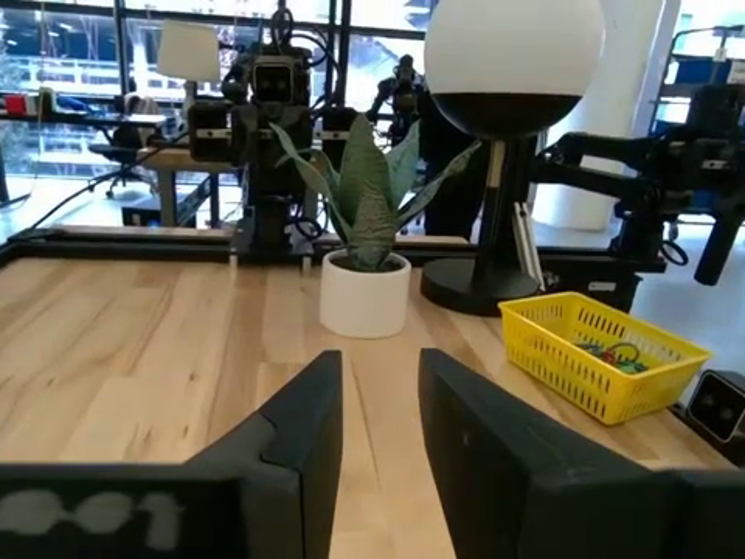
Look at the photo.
> How far is the white pot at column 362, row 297 from the end of the gripper fingers? In cm, please.
42.8 centimetres
